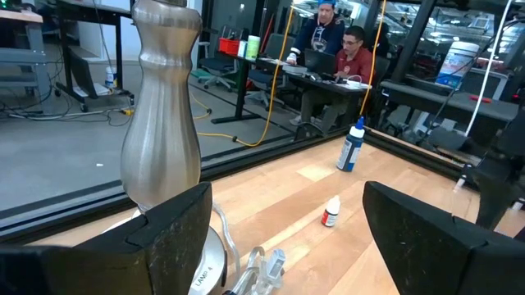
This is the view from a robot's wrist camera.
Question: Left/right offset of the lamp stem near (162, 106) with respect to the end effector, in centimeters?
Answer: Left 7.2 cm.

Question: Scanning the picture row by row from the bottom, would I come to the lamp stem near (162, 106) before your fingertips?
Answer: No.

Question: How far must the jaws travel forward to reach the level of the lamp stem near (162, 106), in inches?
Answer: About 2.5 in.

